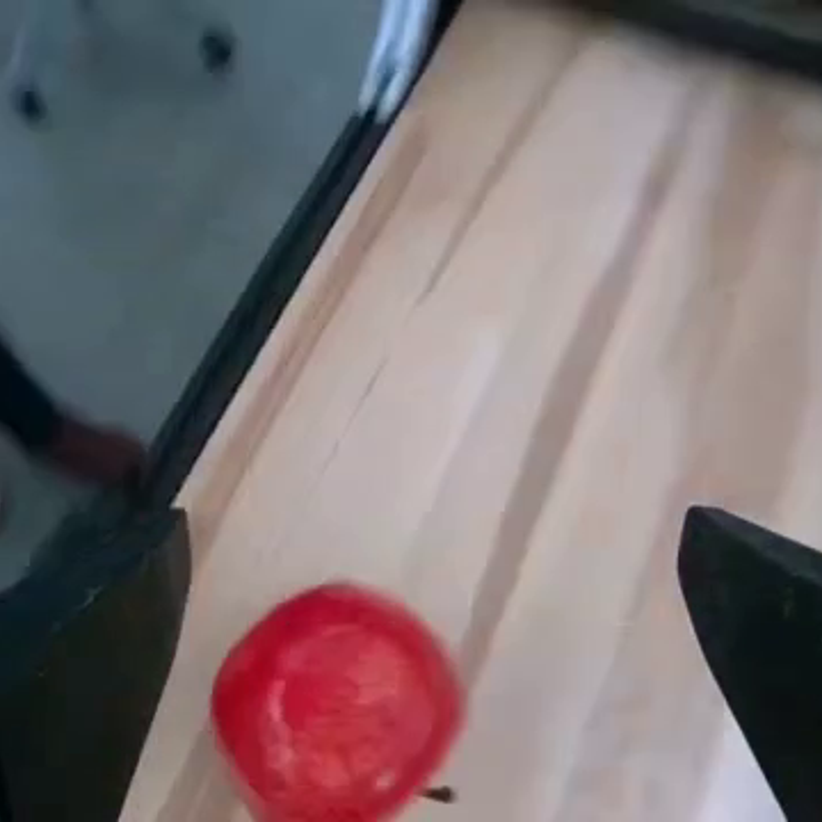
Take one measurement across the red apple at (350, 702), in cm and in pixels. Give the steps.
Real size ≈ 7.9 cm
Edge pixels: (211, 702), (462, 702)
Size in pixels = 462 - 211 = 251 px
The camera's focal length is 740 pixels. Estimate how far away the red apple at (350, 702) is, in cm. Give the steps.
Distance from the camera = focal length × real size / size in pixels = 740 × 7.9 / 251 = 23.3 cm
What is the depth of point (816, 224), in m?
0.36
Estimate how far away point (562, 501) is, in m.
0.31
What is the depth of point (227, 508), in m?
0.31
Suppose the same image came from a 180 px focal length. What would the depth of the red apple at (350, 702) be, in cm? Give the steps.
Distance from the camera = focal length × real size / size in pixels = 180 × 7.9 / 251 = 5.7 cm
